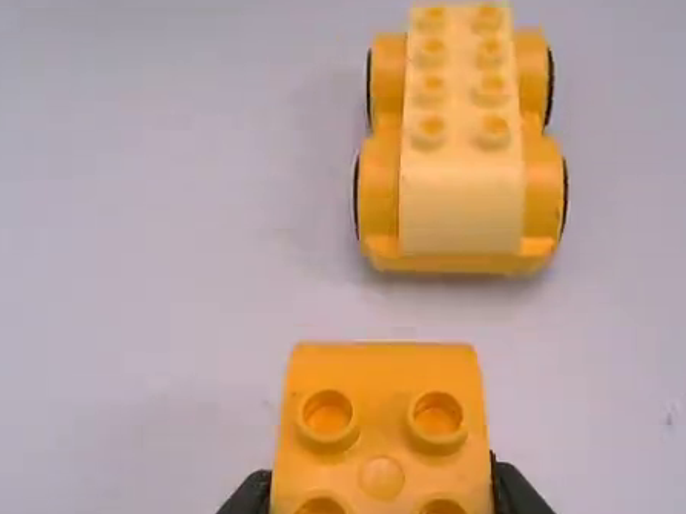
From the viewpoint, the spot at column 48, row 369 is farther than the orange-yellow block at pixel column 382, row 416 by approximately 8.6 centimeters.
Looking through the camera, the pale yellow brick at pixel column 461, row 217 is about 15.3 centimeters away.
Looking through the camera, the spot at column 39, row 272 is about 19.5 centimeters away.
